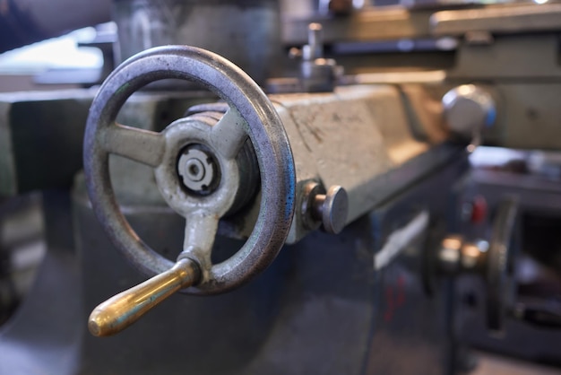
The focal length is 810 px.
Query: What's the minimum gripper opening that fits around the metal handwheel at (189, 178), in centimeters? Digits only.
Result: 15.5
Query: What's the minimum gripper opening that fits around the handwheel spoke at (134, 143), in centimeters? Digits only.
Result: 2.2
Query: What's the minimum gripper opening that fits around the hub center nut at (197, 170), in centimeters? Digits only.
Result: 3.4
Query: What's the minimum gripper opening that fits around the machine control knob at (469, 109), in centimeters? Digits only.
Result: 6.0
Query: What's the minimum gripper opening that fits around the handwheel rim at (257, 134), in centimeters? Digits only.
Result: 15.6
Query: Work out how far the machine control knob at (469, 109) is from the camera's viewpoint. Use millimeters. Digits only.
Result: 871
